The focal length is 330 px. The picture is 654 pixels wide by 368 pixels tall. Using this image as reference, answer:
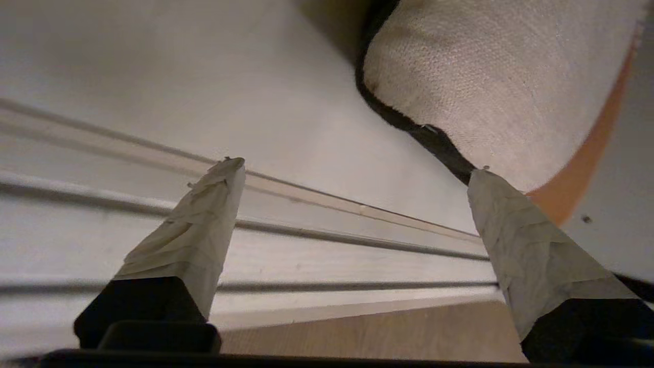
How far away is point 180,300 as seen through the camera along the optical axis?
3.15 inches

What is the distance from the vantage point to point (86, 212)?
0.507ft

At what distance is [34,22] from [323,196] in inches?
7.35

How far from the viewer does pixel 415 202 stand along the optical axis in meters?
0.347

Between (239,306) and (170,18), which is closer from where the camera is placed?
(170,18)

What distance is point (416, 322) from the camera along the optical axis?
56.4cm

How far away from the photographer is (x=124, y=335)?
6.6cm

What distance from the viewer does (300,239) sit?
253 mm

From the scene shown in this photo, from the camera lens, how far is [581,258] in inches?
3.52

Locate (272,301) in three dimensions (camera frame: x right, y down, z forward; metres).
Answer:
(-0.041, 0.085, 0.247)

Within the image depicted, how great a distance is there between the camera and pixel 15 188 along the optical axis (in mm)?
135

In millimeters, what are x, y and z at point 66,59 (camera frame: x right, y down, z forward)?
(-108, -53, 136)

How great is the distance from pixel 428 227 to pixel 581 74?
8.32 inches

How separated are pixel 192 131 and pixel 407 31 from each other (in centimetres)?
12.2

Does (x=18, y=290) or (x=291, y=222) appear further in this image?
(x=291, y=222)

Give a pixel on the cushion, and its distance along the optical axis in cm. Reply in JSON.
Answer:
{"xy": [500, 81], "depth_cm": 18.2}

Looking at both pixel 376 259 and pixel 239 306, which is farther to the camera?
pixel 376 259

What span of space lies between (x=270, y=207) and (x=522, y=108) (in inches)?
6.81
